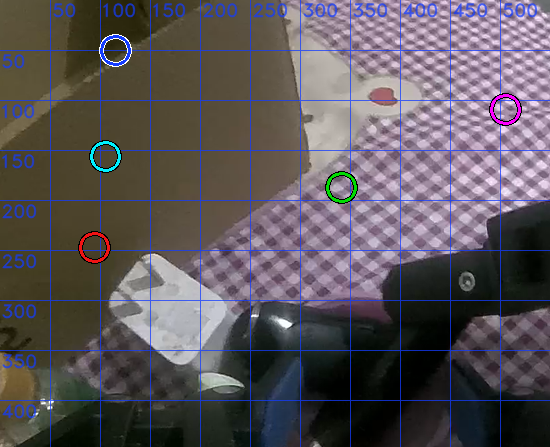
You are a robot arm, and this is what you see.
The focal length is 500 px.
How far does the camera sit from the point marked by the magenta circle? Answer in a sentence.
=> Measured from the camera, the point marked by the magenta circle is 24.7 centimeters away.
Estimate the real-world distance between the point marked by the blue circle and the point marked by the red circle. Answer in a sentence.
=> From the point marked by the blue circle to the point marked by the red circle it is 21.6 centimeters.
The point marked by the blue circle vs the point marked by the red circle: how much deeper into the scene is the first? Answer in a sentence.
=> Relative to the camera, the point marked by the blue circle is deeper than the point marked by the red circle by 16.0 centimeters.
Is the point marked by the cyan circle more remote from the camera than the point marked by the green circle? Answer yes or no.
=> No.
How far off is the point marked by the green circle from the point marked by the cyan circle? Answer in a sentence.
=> From the point marked by the cyan circle to the point marked by the green circle it is 11.6 centimeters.
